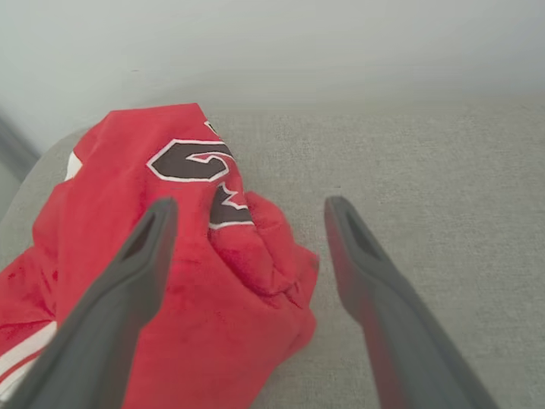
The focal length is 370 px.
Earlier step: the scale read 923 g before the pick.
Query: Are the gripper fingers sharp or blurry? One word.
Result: Blurry
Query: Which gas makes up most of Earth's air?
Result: Nitrogen
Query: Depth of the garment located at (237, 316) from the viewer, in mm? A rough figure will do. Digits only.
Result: 176
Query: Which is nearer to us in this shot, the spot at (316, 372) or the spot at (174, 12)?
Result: spot at (316, 372)
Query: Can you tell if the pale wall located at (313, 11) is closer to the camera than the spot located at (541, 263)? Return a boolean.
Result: false
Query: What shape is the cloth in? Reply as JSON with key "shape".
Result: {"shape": "irregular, crumpled"}
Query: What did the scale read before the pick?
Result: 923 g
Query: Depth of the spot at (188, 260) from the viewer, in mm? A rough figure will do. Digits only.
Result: 165
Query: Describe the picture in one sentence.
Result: A crumpled red garment with dark, white-edged lettering or numbers lies on a grey surface between two dark gripper fingers.
